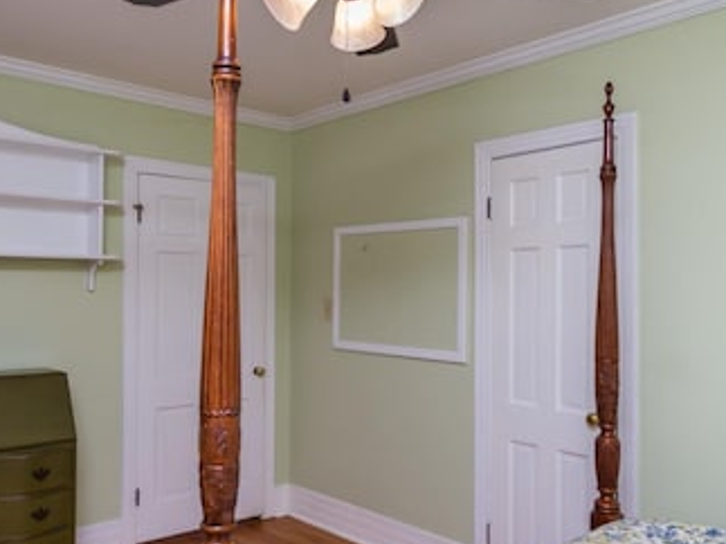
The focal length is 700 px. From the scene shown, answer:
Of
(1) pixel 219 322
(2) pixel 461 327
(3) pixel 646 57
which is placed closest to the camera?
(1) pixel 219 322

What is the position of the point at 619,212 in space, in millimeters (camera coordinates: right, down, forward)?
(1035, -243, 2864)

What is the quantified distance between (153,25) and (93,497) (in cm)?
242

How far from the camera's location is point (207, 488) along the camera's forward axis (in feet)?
4.70

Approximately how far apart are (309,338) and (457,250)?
131 centimetres

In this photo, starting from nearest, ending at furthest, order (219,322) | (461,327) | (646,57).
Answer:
(219,322)
(646,57)
(461,327)

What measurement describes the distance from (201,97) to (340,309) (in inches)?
57.6

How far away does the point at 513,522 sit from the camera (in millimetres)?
3261

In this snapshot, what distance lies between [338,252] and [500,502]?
1657 mm

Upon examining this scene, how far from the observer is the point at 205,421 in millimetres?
1440

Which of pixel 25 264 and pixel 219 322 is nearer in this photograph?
pixel 219 322

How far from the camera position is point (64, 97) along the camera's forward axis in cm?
361

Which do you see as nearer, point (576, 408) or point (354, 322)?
point (576, 408)

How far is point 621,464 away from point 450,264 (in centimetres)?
121

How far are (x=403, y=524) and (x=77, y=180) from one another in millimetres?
2469

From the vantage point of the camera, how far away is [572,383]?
3.03 meters

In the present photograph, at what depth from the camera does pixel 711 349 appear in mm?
2621

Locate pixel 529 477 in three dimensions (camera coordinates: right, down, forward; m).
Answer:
(0.74, 0.92, 3.19)

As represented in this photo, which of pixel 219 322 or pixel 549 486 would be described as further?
pixel 549 486

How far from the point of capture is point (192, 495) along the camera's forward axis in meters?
4.13

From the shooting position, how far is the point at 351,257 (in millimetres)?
4089

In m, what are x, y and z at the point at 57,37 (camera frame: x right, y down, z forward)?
(-1.35, -1.04, 3.05)

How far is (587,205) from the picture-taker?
2.96 m
